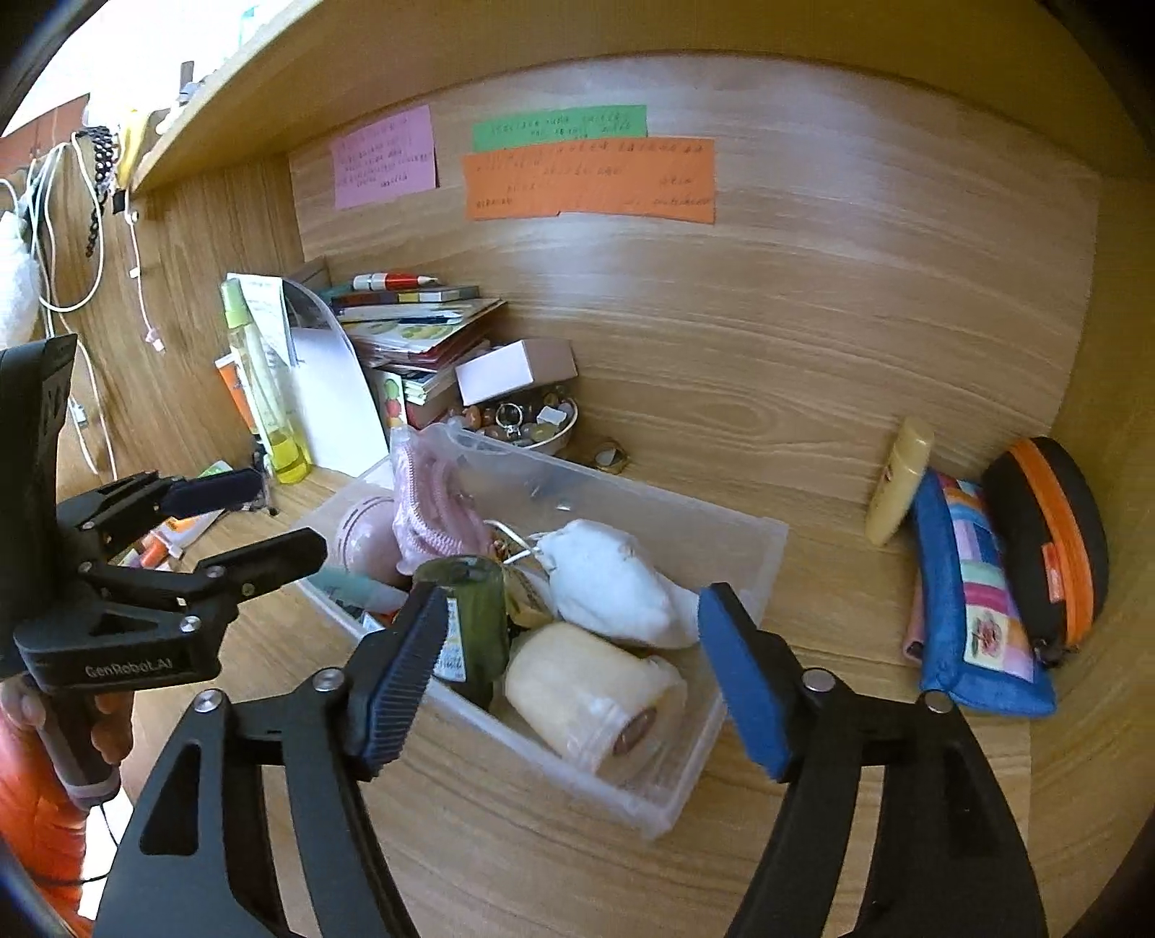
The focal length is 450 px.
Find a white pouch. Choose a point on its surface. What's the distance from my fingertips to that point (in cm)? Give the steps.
Where the fingertips would meet: at (574, 602), depth ≈ 12.9 cm
White pouch: at (614, 578), depth ≈ 19.4 cm
Forward = object depth - fingertip depth = 19.4 - 12.9 = 6.5 cm
Right of the fingertips ≈ 1.8 cm
Down from the fingertips ≈ 0.7 cm
Total distance = √(forward² + right² + down²) = √(6.5² + 1.8² + 0.7²) = 6.8 cm
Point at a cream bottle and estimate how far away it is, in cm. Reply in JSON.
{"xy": [899, 484], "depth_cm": 25.8}
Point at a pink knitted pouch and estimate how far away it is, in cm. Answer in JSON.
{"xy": [434, 520], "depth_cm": 25.6}
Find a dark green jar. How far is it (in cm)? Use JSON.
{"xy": [470, 614], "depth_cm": 17.9}
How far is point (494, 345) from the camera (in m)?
0.40
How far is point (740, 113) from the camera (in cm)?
20.6
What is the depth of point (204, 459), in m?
0.38
